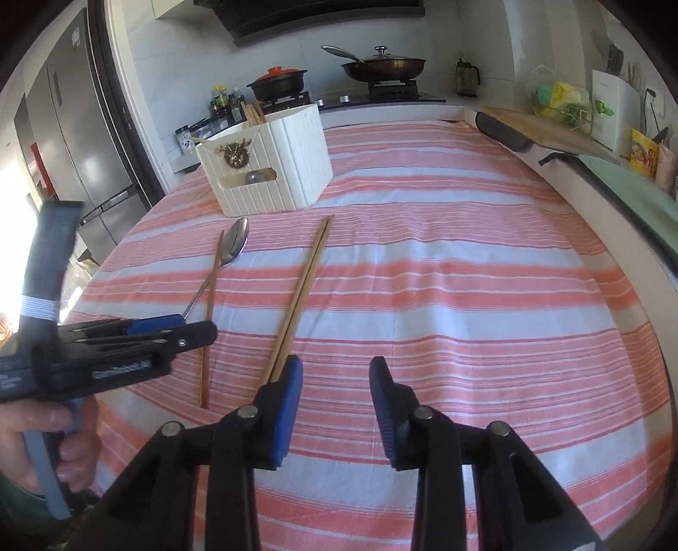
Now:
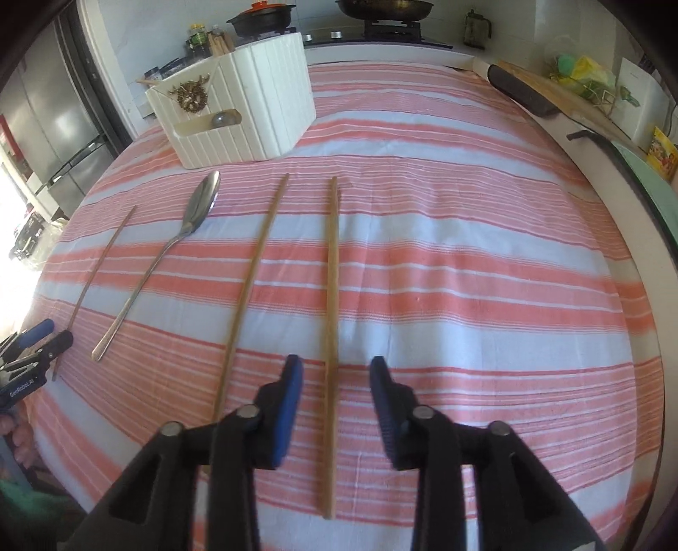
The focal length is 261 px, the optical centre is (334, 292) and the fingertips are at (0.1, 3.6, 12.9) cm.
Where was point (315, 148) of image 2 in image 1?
[334, 200]
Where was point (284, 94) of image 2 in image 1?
[308, 157]
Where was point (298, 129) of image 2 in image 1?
[320, 186]
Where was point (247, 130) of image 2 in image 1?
[281, 185]
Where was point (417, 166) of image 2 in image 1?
[413, 208]
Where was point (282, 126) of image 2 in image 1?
[308, 183]
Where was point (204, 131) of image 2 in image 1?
[244, 185]
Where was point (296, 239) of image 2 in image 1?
[321, 264]
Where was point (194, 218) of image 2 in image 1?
[231, 252]
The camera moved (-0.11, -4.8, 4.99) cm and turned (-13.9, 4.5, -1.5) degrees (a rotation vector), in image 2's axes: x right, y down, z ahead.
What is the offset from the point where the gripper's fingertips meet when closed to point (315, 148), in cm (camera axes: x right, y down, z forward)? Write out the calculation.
Match in image 1: (334, 200)
Lens distortion: too large to triangulate
Estimated depth ≈ 23.5 cm
Right of the camera ≈ -1.9 cm
Down from the camera ≈ -14.6 cm
Offset = (right, down, depth) − fingertips = (-1.9, -14.6, 23.5) − (0.1, 3.6, 12.9) = (-2.0, -18.2, 10.6) cm
If I closed now, would that point be between the fingertips? no
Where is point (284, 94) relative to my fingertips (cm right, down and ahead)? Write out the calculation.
Match in image 1: (308, 157)
Lens distortion: too large to triangulate
Estimated depth ≈ 19.5 cm
Right of the camera ≈ -4.9 cm
Down from the camera ≈ -19.2 cm
Offset = (right, down, depth) − fingertips = (-4.9, -19.2, 19.5) − (0.1, 3.6, 12.9) = (-5.0, -22.8, 6.6) cm
If I closed now, would that point be between the fingertips? no
